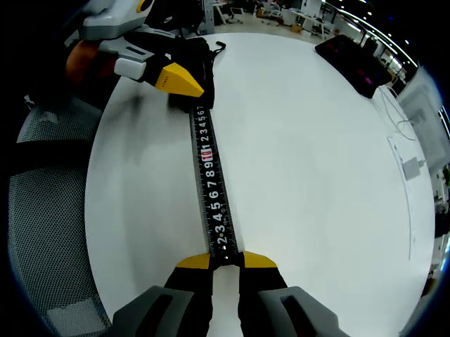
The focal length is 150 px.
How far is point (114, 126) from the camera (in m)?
0.181
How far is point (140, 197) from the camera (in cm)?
14.3
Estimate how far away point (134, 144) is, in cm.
16.5
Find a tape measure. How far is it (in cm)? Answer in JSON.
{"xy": [216, 214], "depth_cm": 11.7}
